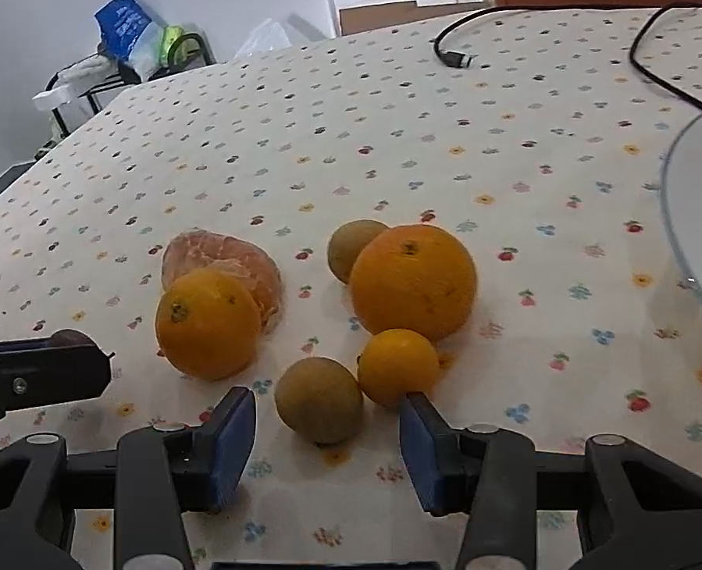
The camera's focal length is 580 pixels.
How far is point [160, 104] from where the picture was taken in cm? 49.1
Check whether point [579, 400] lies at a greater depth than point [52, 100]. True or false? false
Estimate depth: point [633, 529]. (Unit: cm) 6.3
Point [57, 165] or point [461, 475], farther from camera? point [57, 165]
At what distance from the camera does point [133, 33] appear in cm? 169.5
